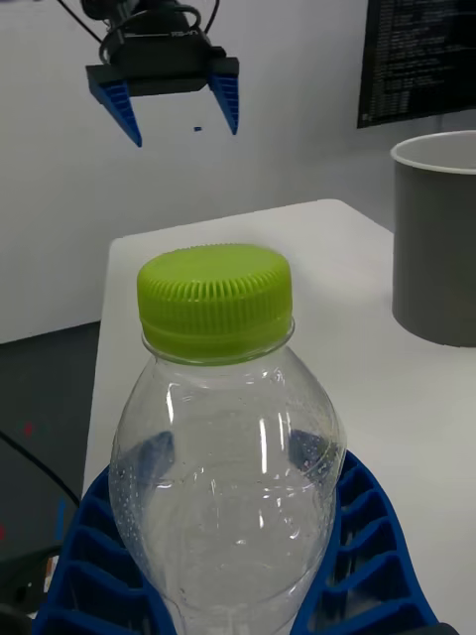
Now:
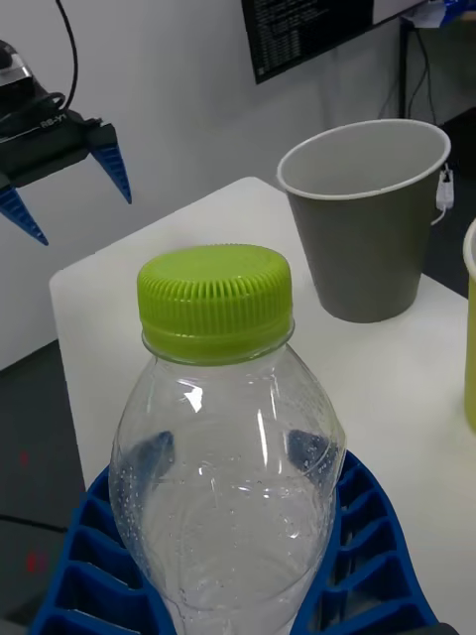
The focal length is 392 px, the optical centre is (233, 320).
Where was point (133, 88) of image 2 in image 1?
hidden
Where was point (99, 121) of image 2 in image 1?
[226, 52]
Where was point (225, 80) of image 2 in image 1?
[325, 124]
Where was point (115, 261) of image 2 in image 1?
[180, 238]
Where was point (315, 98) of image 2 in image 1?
hidden
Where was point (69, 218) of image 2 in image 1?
[142, 209]
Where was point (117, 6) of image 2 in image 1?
[247, 34]
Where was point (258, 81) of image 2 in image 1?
[359, 126]
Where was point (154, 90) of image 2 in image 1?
[256, 115]
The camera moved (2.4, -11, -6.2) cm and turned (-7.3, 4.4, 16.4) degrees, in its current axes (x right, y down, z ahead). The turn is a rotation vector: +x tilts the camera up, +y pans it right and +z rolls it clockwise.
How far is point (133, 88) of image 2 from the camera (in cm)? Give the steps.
Same point in image 1: hidden, so can't triangulate
Estimated depth: about 155.9 cm
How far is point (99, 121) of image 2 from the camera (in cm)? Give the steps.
Same point in image 1: (226, 52)
Lens distortion: too large to triangulate
Estimated depth: about 47.2 cm
